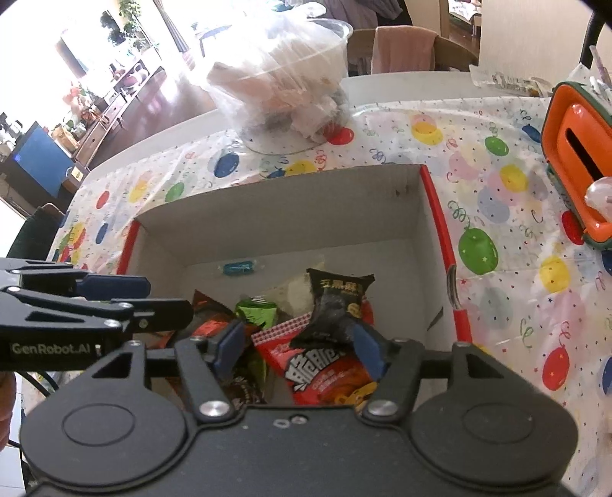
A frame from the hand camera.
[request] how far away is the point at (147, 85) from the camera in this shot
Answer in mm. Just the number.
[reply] 2930
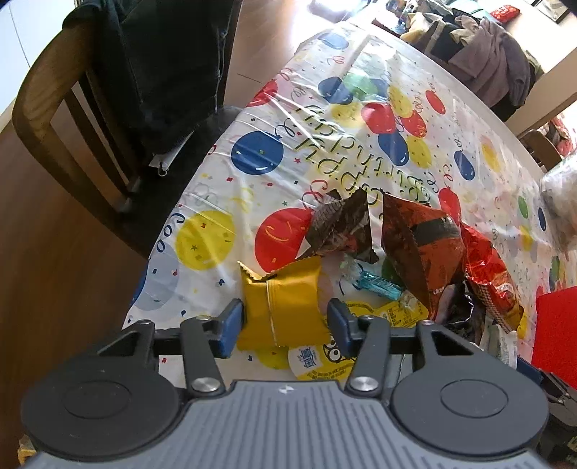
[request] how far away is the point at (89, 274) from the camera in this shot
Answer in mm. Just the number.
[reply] 733
